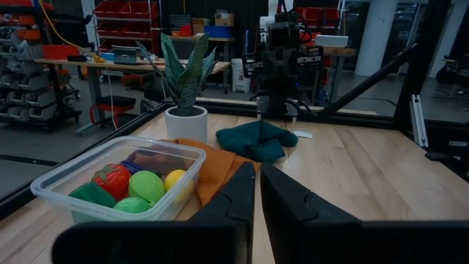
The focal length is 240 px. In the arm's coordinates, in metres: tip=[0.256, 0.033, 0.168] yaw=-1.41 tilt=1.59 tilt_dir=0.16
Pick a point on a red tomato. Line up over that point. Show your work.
Red tomato: pixel (111, 178)
Where the gripper would land: below the image
Error right in the image ≈ -0.180 m
Error up in the image ≈ 0.199 m
Image right, in the arm's axes = (cos(yaw), sin(yaw)) = (cos(-1.41), sin(-1.41)) = (0.160, -0.987)
Image up, in the arm's axes = (-sin(yaw), cos(yaw)) = (0.987, 0.160)
Move = error right × image right + error up × image up = -0.180 × (0.160, -0.987) + 0.199 × (0.987, 0.160) = (0.168, 0.209) m
New position = tip + move = (0.256, 0.033) + (0.168, 0.209) = (0.424, 0.242) m
Length of the move = √(0.168² + 0.209²) = 0.268 m
Lined up to begin with (within 0.02 m)? 0.268 ≥ 0.02, so no
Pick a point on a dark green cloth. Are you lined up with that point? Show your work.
Dark green cloth: pixel (254, 139)
Where the gripper would land: below the image
Error right in the image ≈ 0.033 m
Error up in the image ≈ 0.361 m
Image right, in the arm's axes = (cos(yaw), sin(yaw)) = (cos(-1.41), sin(-1.41)) = (0.160, -0.987)
Image up, in the arm's axes = (-sin(yaw), cos(yaw)) = (0.987, 0.160)
Move = error right × image right + error up × image up = 0.033 × (0.160, -0.987) + 0.361 × (0.987, 0.160) = (0.362, 0.025) m
New position = tip + move = (0.256, 0.033) + (0.362, 0.025) = (0.618, 0.058) m
Length of the move = √(0.362² + 0.025²) = 0.363 m
Lined up (within 0.02 m)? 0.363 ≥ 0.02, so no
